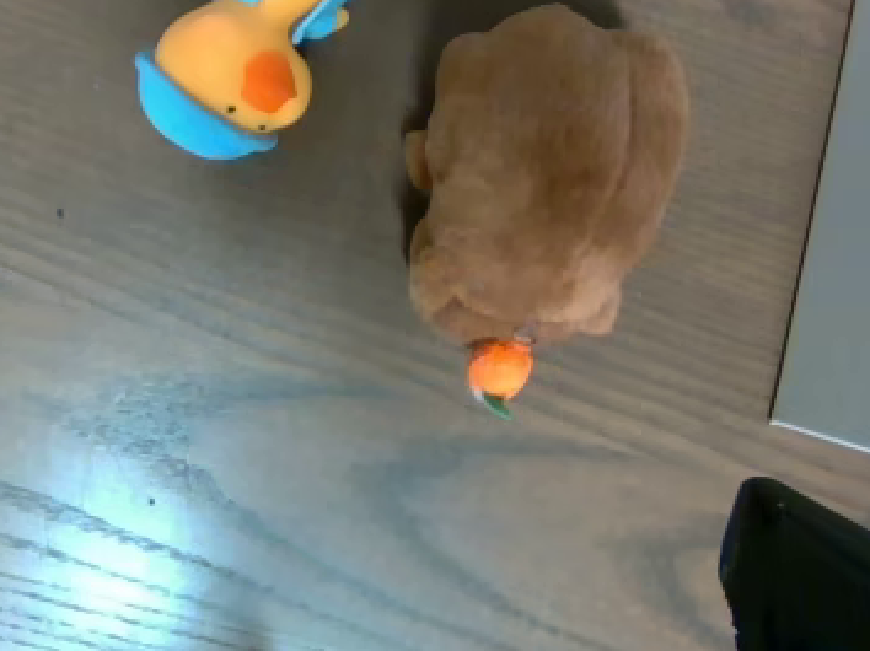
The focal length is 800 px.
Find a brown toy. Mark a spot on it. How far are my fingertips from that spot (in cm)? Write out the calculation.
Where the fingertips would meet: pixel (325, 522), depth ≈ 9.5 cm
Brown toy: pixel (541, 155), depth ≈ 22.6 cm
Forward = object depth - fingertip depth = 22.6 - 9.5 = 13.1 cm
Right of the fingertips ≈ 6.0 cm
Down from the fingertips ≈ -5.7 cm
Total distance = sqrt(forward^2 + right^2 + down^2) = sqrt(13.1^2 + 6.0^2 + (-5.7)^2) = 15.5 cm
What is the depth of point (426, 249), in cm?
26.1
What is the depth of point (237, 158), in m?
0.299
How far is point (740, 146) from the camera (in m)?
0.320
